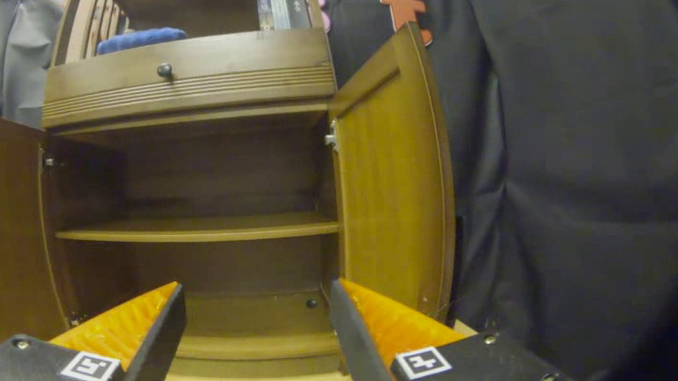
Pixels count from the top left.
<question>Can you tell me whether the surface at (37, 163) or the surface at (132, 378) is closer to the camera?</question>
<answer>surface at (132, 378)</answer>
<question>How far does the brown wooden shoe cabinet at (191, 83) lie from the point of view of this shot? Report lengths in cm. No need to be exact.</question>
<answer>44</answer>
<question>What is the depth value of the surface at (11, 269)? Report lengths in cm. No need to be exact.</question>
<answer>26</answer>
